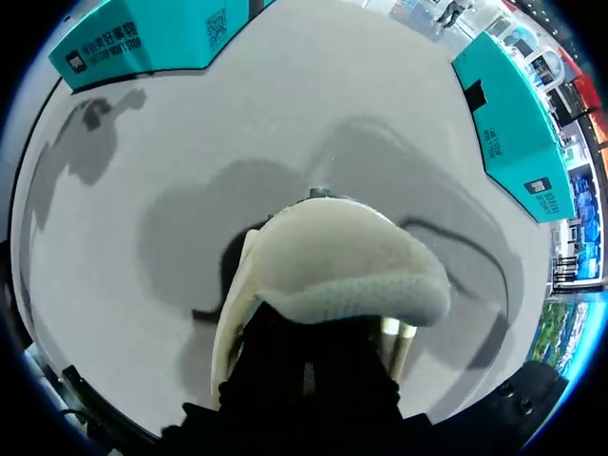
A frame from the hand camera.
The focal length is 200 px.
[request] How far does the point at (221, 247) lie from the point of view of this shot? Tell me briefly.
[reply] Close to 0.140m.
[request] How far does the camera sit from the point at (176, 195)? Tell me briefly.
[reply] Its depth is about 0.138m.
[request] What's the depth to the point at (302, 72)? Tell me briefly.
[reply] 0.177m from the camera.
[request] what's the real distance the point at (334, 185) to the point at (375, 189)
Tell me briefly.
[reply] About 0.038m, straight-line.
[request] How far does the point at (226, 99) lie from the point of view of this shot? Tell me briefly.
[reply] Close to 0.157m.
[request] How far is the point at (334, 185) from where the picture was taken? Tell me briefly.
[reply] Maybe 0.162m.
